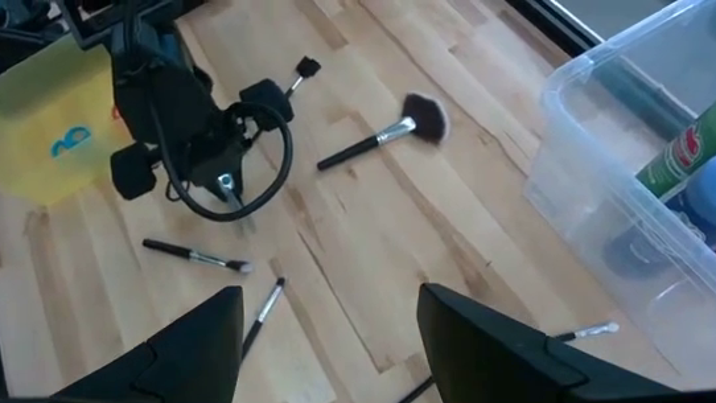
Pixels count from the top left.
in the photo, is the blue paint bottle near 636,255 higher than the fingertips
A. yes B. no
A
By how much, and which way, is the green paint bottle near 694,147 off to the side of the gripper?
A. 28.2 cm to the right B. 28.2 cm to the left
A
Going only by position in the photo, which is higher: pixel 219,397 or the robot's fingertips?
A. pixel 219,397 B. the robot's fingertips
B
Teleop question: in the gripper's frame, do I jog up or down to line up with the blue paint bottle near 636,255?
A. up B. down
B
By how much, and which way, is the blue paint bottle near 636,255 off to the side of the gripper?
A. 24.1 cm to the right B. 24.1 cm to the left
A
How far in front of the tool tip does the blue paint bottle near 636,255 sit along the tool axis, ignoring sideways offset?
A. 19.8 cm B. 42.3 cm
A
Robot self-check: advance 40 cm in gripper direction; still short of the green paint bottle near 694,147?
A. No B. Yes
A
